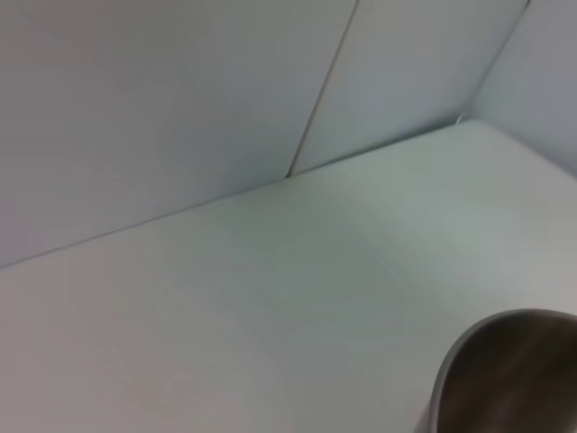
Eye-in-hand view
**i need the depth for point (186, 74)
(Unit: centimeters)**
I'd estimate 33.5 centimeters.

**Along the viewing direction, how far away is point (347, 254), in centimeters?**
Somewhere near 44.9 centimeters.

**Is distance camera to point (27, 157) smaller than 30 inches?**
Yes

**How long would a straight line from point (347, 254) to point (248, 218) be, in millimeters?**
My estimate is 86 millimeters.

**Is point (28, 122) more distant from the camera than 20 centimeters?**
Yes

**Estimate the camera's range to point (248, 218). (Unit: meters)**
Its depth is about 0.446 meters.

